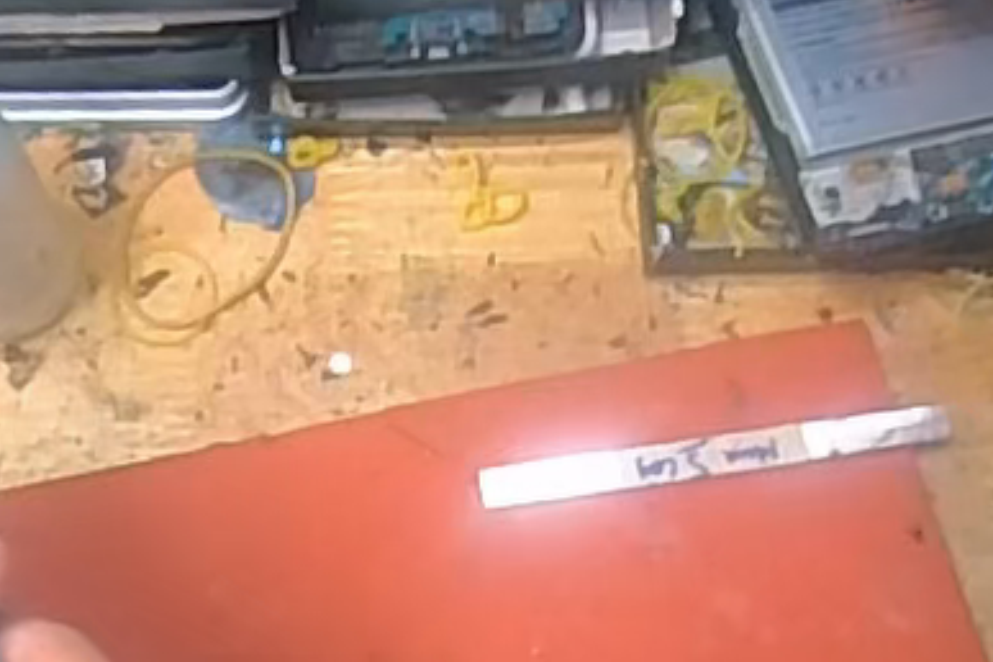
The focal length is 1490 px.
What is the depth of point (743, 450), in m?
0.35
